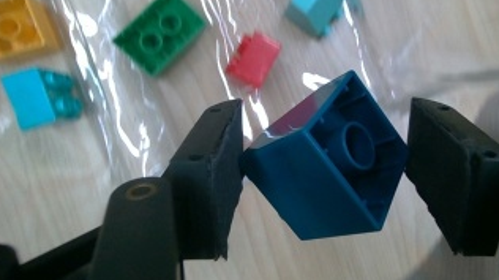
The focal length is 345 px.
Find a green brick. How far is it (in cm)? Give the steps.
Position in the image: (160, 30)
Opposite edges: (132, 60), (189, 7)
Size in pixels = sqrt((189 - 132)^2 + (60 - 7)^2) = 78 px
Real size: about 4.7 cm
Depth = focal length * real size / size in pixels = 345 * 4.7 / 78 = 20.8 cm
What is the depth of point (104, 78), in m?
0.222
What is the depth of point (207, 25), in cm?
23.5
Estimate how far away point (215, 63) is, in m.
0.235
